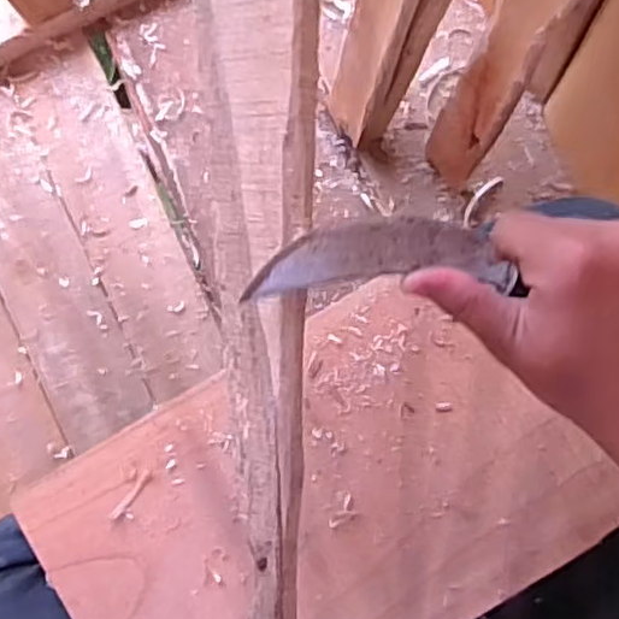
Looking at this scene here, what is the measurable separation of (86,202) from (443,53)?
0.357m

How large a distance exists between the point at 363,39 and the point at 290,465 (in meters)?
0.393

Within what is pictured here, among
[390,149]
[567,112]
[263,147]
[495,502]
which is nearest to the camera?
[263,147]

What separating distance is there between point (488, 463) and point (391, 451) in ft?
0.189

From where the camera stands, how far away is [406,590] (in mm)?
437

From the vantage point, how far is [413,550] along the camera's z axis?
0.442m

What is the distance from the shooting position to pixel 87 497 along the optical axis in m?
0.455

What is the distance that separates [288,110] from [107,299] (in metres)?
0.479

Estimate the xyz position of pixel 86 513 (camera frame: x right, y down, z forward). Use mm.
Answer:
(-137, 125, 453)

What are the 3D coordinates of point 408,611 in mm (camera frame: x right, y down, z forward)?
(59, 178, 434)

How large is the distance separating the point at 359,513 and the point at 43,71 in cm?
54.5

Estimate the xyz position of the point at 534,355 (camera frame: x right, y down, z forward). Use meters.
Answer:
(0.091, 0.019, 0.311)

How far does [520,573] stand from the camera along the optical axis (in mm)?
436

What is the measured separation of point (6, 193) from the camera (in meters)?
0.744

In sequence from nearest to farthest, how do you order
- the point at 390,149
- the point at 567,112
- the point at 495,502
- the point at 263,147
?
1. the point at 263,147
2. the point at 495,502
3. the point at 567,112
4. the point at 390,149

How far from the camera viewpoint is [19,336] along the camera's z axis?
72.7 centimetres

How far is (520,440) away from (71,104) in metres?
0.533

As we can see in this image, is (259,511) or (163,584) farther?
(163,584)

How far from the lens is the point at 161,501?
45.1cm

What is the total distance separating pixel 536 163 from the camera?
2.284 feet

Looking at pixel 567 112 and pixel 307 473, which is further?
pixel 567 112

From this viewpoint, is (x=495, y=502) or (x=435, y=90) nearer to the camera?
(x=495, y=502)

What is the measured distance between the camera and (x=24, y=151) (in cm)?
74.7
